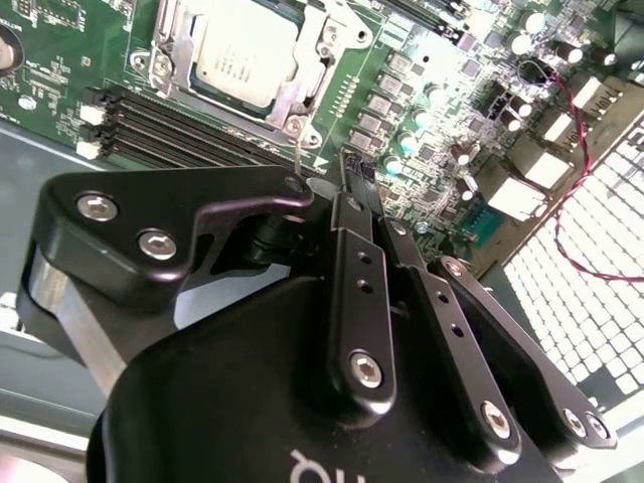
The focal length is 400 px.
**Which has the lower depth value, the thin metal lever rod located at (298, 152) or the cpu cover located at (175, 50)?
A. the thin metal lever rod B. the cpu cover**
B.

**Which is closer: the surface at (468, 203), the surface at (67, 242)?
A. the surface at (468, 203) B. the surface at (67, 242)**
B.

**Could you estimate how far the surface at (131, 338) is from the camera?
A. 2.7in B. 1.3in C. 5.7in D. 0.6in**
A.

**Which is the more distant of the surface at (324, 207) and the surface at (295, 61)?
A. the surface at (295, 61) B. the surface at (324, 207)**
A.

**The surface at (460, 206) nearer to the lens than the surface at (176, 238)?
A. No B. Yes**
A.

**I want to know how far the thin metal lever rod located at (298, 152) is from the cpu cover located at (175, 50).
A. 3.0in B. 6.2in**
A.

